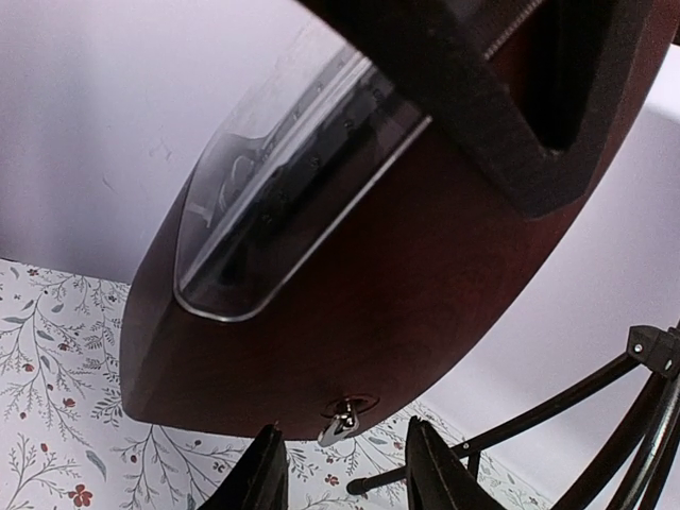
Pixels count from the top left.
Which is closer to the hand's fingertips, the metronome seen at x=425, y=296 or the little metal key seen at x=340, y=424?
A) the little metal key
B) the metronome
A
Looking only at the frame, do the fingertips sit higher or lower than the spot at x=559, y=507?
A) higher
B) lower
A
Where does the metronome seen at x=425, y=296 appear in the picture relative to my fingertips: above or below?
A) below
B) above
B
